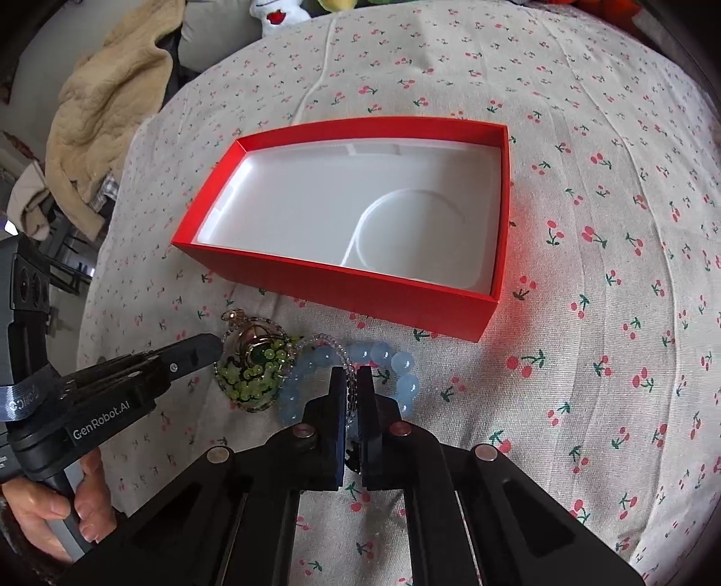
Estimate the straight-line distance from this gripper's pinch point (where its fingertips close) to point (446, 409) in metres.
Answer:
0.05

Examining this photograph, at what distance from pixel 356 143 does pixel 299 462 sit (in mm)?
156

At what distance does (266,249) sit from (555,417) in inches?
6.70

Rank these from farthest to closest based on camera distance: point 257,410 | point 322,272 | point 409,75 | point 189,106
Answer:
point 189,106
point 409,75
point 257,410
point 322,272

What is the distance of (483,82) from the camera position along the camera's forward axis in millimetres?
165

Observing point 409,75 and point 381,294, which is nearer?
point 381,294

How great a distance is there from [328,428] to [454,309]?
5.8 cm

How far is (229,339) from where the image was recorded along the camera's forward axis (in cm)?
17.6

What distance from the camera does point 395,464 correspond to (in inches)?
2.67

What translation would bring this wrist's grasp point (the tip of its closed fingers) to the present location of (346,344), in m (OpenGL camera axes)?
(-0.005, 0.016, -0.021)

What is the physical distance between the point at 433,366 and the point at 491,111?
195 millimetres

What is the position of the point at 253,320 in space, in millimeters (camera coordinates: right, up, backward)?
(-65, -10, -173)

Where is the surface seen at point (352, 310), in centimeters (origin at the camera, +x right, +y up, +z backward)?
(0.0, -0.3, -14.9)

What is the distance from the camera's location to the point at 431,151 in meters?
0.12

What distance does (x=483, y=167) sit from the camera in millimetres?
111

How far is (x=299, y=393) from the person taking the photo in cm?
15.1

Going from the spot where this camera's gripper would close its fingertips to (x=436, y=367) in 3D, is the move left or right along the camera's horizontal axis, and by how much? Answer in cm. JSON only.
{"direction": "right", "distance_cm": 4.0}

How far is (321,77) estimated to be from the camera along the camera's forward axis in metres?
0.25

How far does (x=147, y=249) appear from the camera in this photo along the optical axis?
255mm

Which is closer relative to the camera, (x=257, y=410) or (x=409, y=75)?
(x=257, y=410)

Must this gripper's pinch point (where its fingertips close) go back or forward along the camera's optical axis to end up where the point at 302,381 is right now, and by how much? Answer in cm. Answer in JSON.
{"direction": "forward", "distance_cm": 2.4}

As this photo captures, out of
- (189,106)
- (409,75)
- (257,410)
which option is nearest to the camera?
(257,410)

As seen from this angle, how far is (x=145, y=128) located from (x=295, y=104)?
0.57 metres

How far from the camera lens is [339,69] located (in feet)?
0.79

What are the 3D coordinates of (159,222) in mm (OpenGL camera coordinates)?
(-232, 99, -263)

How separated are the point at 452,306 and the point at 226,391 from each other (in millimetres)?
148

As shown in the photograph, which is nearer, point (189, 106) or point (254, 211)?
point (254, 211)
